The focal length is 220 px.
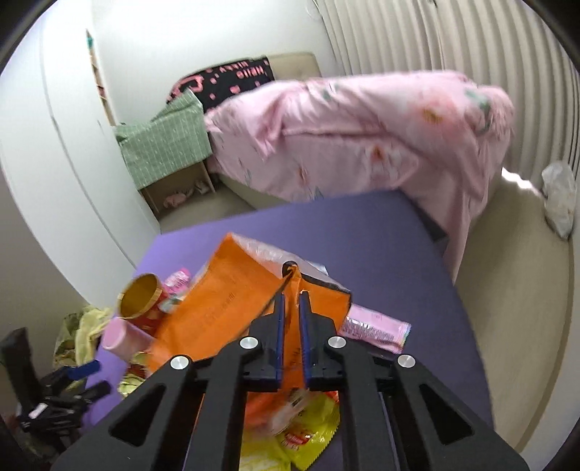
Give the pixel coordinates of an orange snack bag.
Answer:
[218, 312]

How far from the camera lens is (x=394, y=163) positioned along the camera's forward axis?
36.7cm

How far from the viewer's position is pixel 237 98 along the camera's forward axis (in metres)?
0.676

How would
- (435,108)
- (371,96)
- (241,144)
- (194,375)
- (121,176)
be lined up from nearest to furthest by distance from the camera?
(194,375) < (435,108) < (371,96) < (241,144) < (121,176)

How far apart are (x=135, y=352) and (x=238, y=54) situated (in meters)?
2.474

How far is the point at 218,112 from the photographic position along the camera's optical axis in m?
0.908

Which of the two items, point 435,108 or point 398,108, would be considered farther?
point 398,108

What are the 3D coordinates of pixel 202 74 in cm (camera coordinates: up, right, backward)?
(153.3, -79.4, -148.0)

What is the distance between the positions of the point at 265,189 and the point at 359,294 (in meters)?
0.855

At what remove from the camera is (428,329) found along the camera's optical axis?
18.2 cm

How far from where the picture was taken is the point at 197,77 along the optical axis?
4.826 feet

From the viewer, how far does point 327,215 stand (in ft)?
1.184

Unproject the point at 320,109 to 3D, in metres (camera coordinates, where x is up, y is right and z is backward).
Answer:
(0.318, 0.071, -0.459)

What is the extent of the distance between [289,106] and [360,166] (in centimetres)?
31.6

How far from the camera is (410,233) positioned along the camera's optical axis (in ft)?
0.931

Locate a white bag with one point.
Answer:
[558, 196]

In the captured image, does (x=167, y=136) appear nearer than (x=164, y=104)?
Yes

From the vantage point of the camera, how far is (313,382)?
0.215 feet

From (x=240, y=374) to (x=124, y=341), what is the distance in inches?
8.86

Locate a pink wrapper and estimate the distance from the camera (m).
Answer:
(373, 328), 0.189 m
